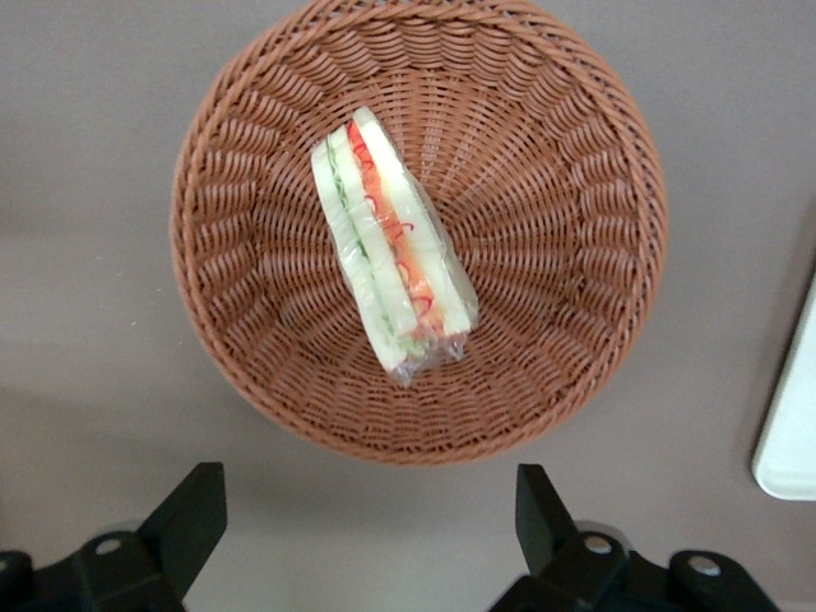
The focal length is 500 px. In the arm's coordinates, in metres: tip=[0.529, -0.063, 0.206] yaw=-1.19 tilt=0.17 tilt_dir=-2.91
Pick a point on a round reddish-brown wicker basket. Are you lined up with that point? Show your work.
Round reddish-brown wicker basket: pixel (560, 193)
Spot straight below the gripper: (388, 372)
Gap right in the picture ≈ 0.105 m
Gap up in the picture ≈ 0.070 m
Picture right, in the arm's axes = (cos(yaw), sin(yaw)) = (cos(-1.19), sin(-1.19)) = (0.372, -0.928)
Picture up, in the arm's axes = (-sin(yaw), cos(yaw)) = (0.928, 0.372)
Move = gap right × picture right + gap up × picture up = 0.105 × (0.372, -0.928) + 0.070 × (0.928, 0.372) = (0.104, -0.071) m
New position = tip + move = (0.529, -0.063) + (0.104, -0.071) = (0.633, -0.134) m
Length of the move = √(0.104² + (-0.071)²) = 0.126 m
Lined up (within 0.02 m)? 0.126 ≥ 0.02, so no
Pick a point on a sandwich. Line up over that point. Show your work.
Sandwich: pixel (389, 250)
Spot straight below the gripper: (388, 372)
Gap right in the picture ≈ 0.000 m
Gap up in the picture ≈ 0.051 m
Picture right, in the arm's axes = (cos(yaw), sin(yaw)) = (cos(-1.19), sin(-1.19)) = (0.372, -0.928)
Picture up, in the arm's axes = (-sin(yaw), cos(yaw)) = (0.928, 0.372)
Move = gap right × picture right + gap up × picture up = 0.000 × (0.372, -0.928) + 0.051 × (0.928, 0.372) = (0.047, 0.019) m
New position = tip + move = (0.529, -0.063) + (0.047, 0.019) = (0.576, -0.044) m
Length of the move = √(0.047² + 0.019²) = 0.051 m
Lined up already (within 0.02 m)? 0.051 ≥ 0.02, so no
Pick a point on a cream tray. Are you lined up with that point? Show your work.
Cream tray: pixel (789, 432)
Spot straight below the gripper: (388, 372)
Gap right in the picture ≈ 0.310 m
Gap up in the picture ≈ -0.121 m
Picture right, in the arm's axes = (cos(yaw), sin(yaw)) = (cos(-1.19), sin(-1.19)) = (0.372, -0.928)
Picture up, in the arm's axes = (-sin(yaw), cos(yaw)) = (0.928, 0.372)
Move = gap right × picture right + gap up × picture up = 0.310 × (0.372, -0.928) + (-0.121) × (0.928, 0.372) = (0.003, -0.333) m
New position = tip + move = (0.529, -0.063) + (0.003, -0.333) = (0.532, -0.396) m
Length of the move = √(0.003² + (-0.333)²) = 0.333 m
Lined up (within 0.02 m)? 0.333 ≥ 0.02, so no
